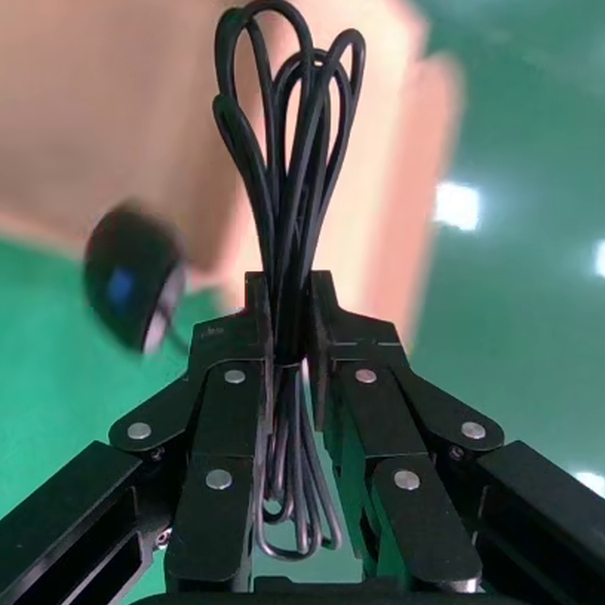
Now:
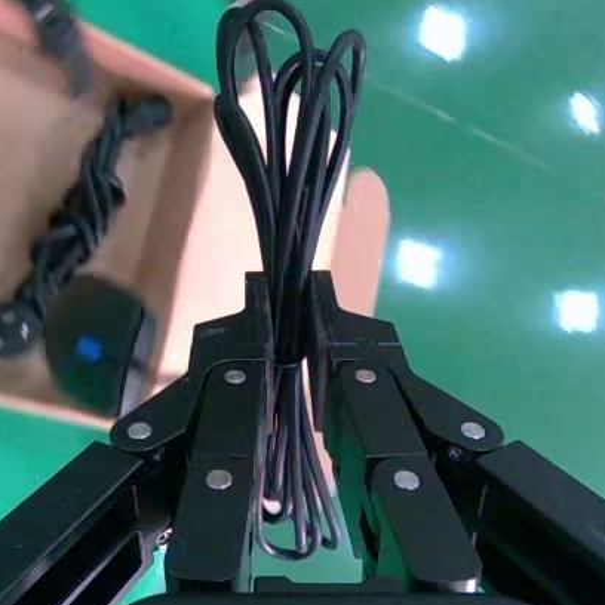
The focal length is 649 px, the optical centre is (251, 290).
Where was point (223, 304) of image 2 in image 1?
hidden
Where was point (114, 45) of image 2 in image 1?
out of view
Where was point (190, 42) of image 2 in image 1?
out of view
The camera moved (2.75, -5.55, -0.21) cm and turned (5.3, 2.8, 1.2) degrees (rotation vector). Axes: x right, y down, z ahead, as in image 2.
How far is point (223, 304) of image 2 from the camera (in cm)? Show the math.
Same point in image 1: hidden, so can't triangulate
Depth by eye ≈ 43.4 cm
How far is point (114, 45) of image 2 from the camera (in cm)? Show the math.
Same point in image 1: out of view, so can't triangulate
Depth by eye ≈ 37.6 cm
